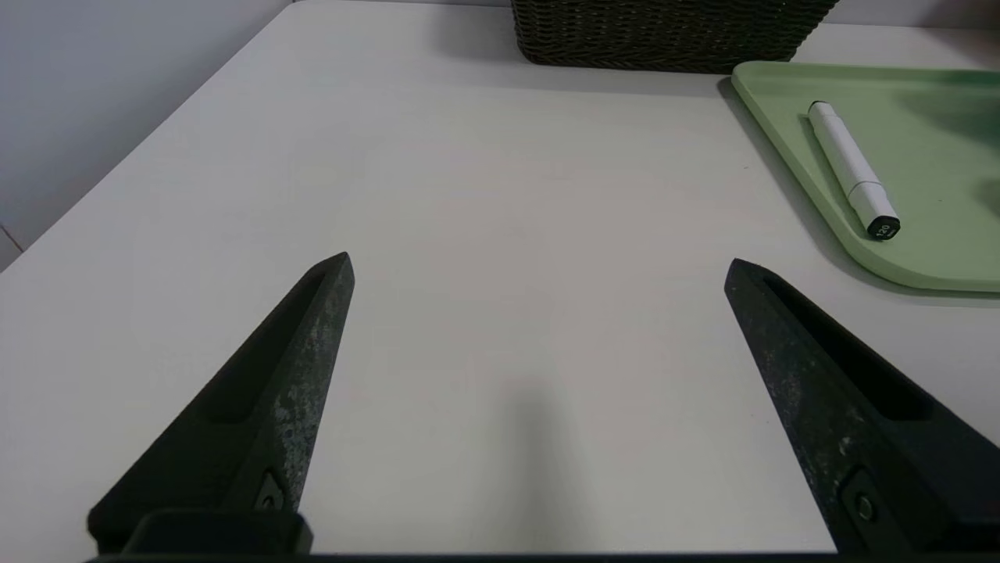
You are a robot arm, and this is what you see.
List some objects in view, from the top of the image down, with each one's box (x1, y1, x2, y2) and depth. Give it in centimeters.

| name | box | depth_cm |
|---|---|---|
| black wicker basket | [512, 0, 837, 74] | 40.7 |
| green tray | [733, 62, 1000, 292] | 35.9 |
| white marker | [809, 101, 900, 240] | 28.7 |

